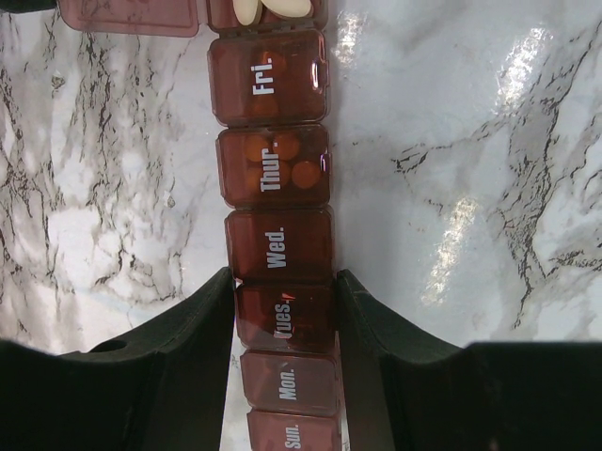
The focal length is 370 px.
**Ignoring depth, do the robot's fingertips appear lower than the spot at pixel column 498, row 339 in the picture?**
No.

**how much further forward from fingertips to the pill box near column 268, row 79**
3.1cm.

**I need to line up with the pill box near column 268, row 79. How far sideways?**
Left 0.5cm.

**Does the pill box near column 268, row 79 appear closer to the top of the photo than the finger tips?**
Yes.

